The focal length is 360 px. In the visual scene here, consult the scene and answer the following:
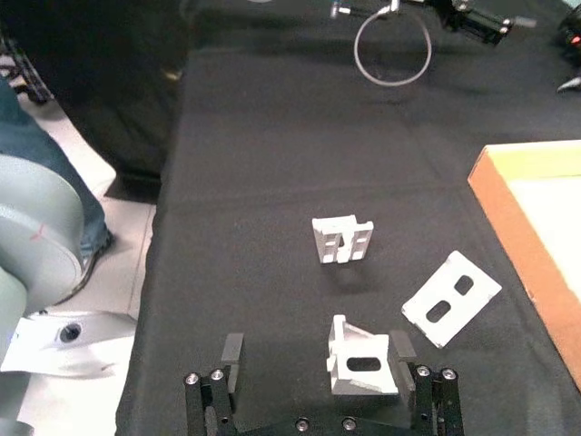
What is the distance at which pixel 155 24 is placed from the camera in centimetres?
87.0

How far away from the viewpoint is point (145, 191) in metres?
1.265

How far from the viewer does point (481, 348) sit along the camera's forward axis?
0.233m

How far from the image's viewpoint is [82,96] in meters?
1.029

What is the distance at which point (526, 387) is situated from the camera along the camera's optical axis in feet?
0.719

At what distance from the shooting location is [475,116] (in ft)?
1.268

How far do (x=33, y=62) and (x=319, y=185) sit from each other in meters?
1.010

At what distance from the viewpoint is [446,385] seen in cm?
12.9

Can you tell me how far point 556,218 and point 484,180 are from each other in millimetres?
72

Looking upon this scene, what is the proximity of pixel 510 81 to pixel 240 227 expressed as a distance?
0.384 meters

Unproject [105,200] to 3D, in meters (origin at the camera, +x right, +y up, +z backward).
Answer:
(-0.643, 0.064, -1.241)

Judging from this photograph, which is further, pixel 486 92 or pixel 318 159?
pixel 486 92

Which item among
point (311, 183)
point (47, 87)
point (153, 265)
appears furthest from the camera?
point (47, 87)

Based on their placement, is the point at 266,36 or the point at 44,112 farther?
the point at 44,112

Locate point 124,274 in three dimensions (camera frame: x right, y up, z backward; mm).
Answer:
(-494, -168, -1065)

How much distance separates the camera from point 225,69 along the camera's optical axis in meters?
0.426

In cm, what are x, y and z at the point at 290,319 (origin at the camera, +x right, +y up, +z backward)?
(0.1, -6.9, -24.4)

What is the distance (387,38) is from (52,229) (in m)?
0.454

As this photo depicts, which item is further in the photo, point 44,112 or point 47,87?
point 44,112

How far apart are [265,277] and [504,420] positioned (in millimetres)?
171

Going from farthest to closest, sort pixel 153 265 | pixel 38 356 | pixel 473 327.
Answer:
pixel 38 356
pixel 153 265
pixel 473 327

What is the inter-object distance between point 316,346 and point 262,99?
272mm

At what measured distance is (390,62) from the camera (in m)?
0.445
